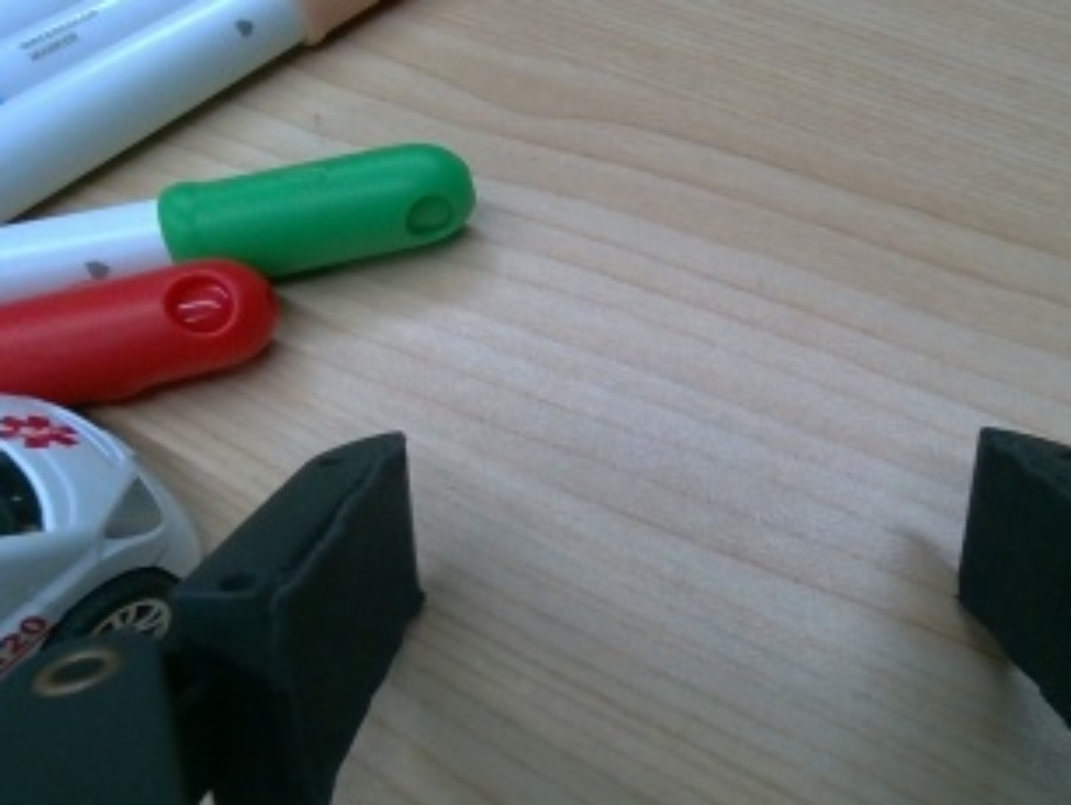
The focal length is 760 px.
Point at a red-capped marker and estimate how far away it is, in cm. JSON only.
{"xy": [78, 344], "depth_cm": 10.7}
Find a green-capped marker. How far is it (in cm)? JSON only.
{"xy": [348, 208], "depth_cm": 12.1}
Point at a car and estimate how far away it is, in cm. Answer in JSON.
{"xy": [36, 533], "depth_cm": 8.6}
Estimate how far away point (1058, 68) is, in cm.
16.1
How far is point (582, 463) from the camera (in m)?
0.115
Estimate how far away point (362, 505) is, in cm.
7.5
